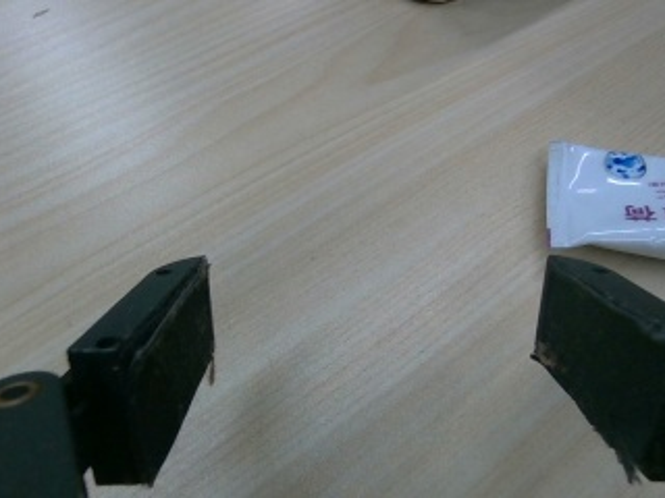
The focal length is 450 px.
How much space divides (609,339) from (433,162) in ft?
0.34

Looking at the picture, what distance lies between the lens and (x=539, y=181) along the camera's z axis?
0.517 ft

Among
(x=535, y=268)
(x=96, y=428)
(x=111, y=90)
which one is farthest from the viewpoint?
(x=111, y=90)

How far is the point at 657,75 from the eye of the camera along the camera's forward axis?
0.610 feet

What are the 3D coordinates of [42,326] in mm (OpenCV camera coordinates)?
(-86, 23, 135)

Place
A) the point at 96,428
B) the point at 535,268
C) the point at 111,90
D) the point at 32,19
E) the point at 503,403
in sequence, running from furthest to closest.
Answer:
1. the point at 32,19
2. the point at 111,90
3. the point at 535,268
4. the point at 503,403
5. the point at 96,428

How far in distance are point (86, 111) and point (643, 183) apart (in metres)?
0.21

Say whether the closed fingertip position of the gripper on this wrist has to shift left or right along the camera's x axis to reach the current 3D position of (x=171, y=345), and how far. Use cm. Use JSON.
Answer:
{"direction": "left", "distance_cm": 3.9}

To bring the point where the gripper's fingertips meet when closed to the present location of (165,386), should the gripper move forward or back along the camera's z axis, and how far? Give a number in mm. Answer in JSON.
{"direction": "back", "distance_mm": 39}

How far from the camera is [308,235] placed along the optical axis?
0.15 metres

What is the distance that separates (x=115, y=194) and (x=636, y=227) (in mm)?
171

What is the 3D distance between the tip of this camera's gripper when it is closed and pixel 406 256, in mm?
32

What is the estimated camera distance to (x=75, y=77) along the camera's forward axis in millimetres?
200

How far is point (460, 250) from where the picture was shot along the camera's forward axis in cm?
14.3

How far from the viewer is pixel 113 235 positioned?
152 millimetres

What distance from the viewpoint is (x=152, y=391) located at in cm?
7.0

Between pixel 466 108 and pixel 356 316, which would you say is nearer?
pixel 356 316

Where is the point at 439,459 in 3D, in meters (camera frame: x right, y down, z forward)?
(0.027, 0.052, 0.111)

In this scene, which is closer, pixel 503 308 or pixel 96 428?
pixel 96 428

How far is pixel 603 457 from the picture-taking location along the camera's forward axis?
10.9cm

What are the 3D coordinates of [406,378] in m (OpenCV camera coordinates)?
(0.020, 0.035, 0.122)

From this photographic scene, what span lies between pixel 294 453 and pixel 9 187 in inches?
5.56

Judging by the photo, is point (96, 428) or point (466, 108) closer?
point (96, 428)

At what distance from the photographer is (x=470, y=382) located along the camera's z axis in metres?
0.12

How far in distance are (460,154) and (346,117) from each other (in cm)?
4.7

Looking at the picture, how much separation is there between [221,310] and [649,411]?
0.11 meters

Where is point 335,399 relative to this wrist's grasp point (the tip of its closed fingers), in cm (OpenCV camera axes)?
(-1.1, 3.2, 0.6)
